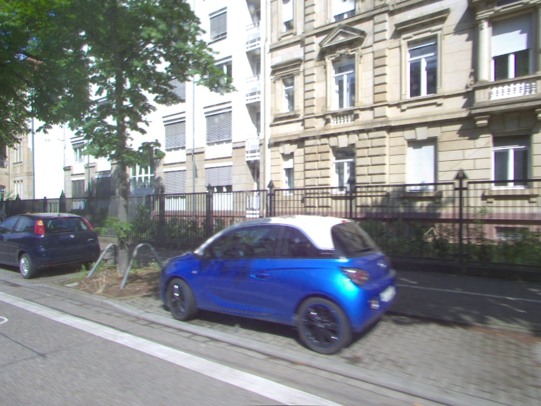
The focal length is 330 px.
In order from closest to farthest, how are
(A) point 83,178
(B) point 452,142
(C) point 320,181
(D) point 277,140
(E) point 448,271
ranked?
(E) point 448,271 < (B) point 452,142 < (C) point 320,181 < (D) point 277,140 < (A) point 83,178

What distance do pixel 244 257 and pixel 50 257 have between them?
246 inches

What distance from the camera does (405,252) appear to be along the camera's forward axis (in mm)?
8006

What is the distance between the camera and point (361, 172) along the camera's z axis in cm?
1417

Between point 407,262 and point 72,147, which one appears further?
point 72,147

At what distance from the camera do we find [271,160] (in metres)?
17.2

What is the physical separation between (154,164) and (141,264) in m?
18.5

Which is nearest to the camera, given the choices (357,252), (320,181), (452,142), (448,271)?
(357,252)

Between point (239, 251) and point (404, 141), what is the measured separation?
10.8 metres

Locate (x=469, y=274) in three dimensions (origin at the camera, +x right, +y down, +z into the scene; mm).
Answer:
(4217, 1458, 6795)

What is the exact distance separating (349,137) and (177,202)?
774 centimetres

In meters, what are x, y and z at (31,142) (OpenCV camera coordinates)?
(-23.37, -5.72, 33.81)

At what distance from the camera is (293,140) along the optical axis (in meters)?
16.4

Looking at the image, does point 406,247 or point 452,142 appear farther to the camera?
point 452,142

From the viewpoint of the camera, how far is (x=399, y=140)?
13446mm

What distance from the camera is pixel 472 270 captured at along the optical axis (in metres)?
6.77

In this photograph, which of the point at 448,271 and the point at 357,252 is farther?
the point at 448,271

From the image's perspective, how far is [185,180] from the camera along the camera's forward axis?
2094 cm

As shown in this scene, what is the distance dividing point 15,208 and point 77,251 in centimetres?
1640

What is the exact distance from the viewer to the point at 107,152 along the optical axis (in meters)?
6.98

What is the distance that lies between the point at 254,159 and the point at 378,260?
14335 mm

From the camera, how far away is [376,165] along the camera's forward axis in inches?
546

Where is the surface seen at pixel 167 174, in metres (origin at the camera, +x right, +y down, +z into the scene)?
(-6.64, -1.80, 21.93)
